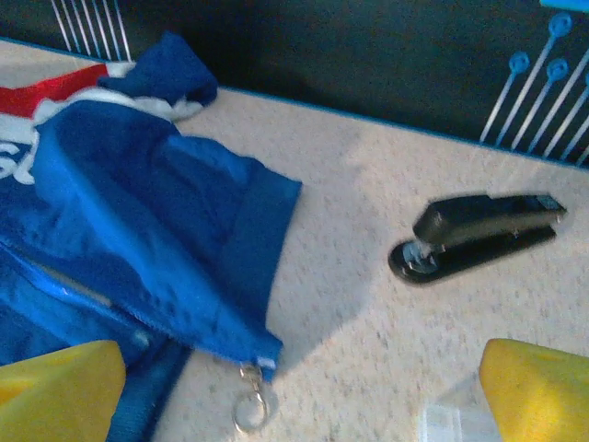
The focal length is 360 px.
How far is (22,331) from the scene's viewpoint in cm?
21.2

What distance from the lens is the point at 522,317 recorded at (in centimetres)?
26.1

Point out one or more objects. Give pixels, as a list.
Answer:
- zipper pull ring (250, 404)

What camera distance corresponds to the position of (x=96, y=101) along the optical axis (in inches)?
11.69

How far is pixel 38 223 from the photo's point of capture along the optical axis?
269mm

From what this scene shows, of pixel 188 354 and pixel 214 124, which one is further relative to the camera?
pixel 214 124

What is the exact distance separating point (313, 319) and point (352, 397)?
2.18 inches

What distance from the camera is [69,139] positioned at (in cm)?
26.7

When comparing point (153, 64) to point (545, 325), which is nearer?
point (545, 325)

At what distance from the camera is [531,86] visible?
1.255 ft

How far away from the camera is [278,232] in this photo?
296 millimetres

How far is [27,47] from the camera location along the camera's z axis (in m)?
0.529

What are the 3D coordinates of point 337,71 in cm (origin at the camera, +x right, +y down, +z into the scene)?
(5.1, -18.9, 44.2)

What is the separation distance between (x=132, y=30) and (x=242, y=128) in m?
0.246

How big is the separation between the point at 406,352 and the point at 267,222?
0.143m

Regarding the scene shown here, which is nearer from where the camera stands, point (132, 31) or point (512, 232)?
point (512, 232)

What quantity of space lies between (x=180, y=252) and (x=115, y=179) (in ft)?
0.345

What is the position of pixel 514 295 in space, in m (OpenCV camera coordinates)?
(0.168, 0.054, 0.274)
